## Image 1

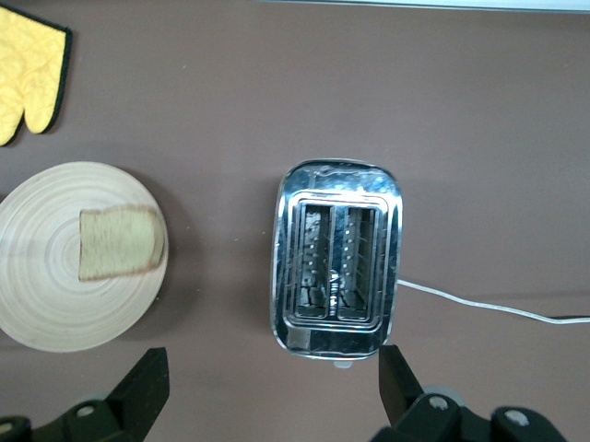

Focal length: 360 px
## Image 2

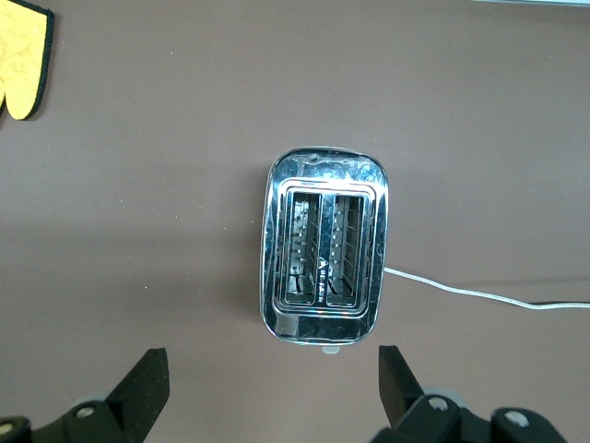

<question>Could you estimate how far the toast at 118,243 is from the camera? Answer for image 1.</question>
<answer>Close to 59.5 cm.</answer>
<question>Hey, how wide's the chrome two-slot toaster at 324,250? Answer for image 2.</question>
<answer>15.3 cm wide.</answer>
